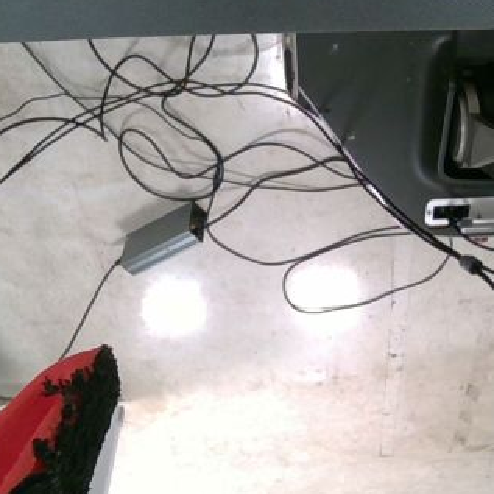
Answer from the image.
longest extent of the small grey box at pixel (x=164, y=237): 0.23 m
